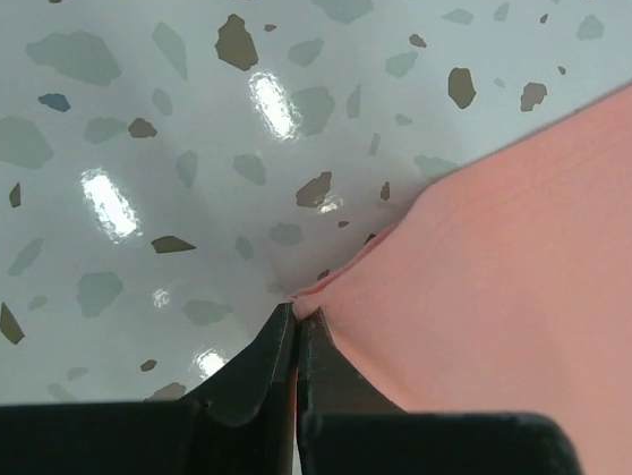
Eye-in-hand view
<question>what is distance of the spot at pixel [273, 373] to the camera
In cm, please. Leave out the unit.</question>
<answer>8.9</answer>
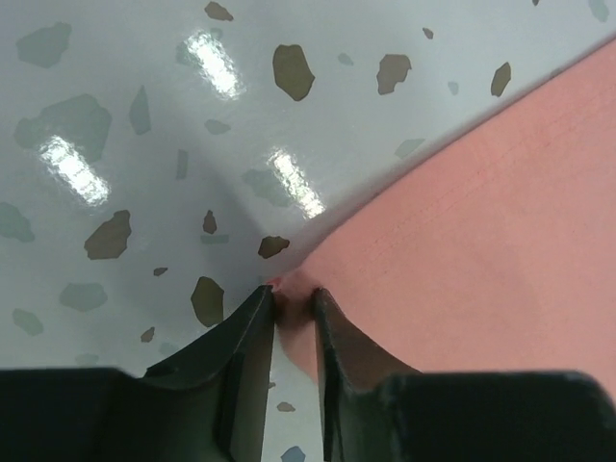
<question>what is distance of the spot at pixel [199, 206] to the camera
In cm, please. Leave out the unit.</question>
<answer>13.6</answer>
